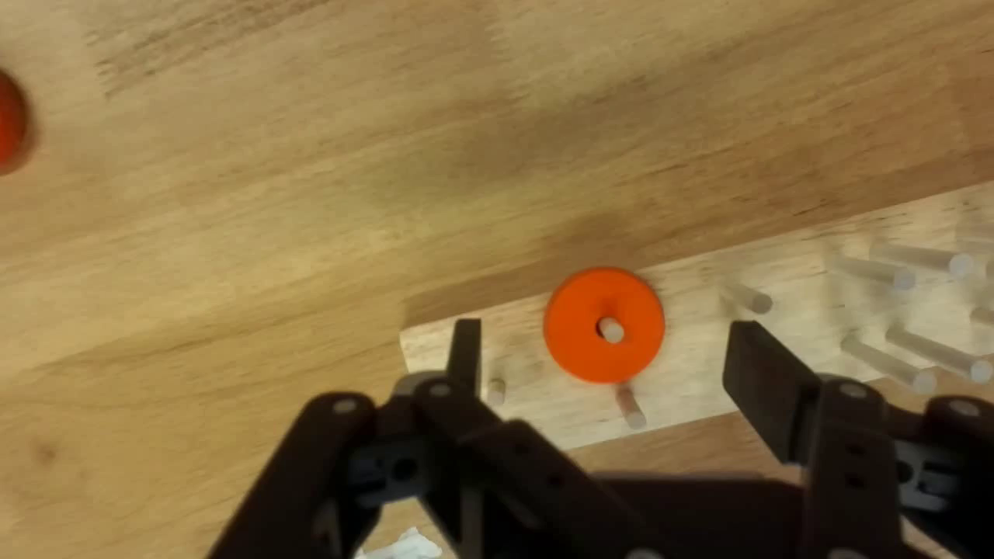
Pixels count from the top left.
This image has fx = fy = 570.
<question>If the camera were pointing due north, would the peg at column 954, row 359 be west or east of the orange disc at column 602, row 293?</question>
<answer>East.</answer>
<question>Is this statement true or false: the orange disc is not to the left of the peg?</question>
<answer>False.</answer>
